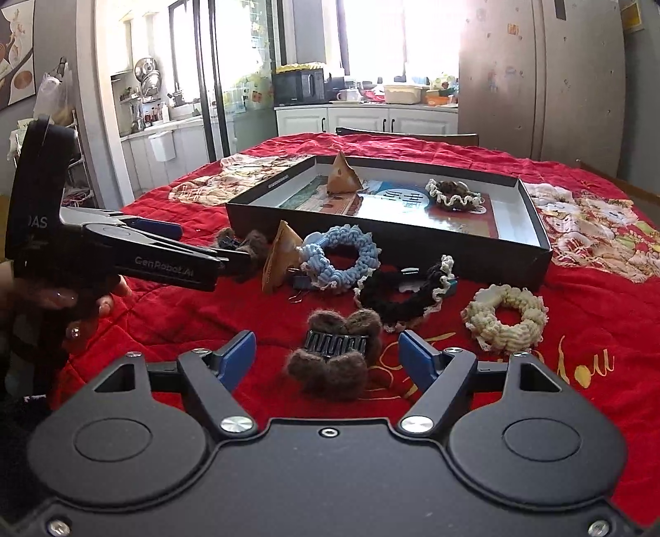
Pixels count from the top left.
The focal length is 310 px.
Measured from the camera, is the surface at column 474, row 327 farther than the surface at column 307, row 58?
no
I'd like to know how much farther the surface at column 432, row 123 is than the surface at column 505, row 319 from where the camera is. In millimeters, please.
1501 mm
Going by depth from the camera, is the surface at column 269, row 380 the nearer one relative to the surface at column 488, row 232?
yes
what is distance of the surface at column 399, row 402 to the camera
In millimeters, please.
152 mm
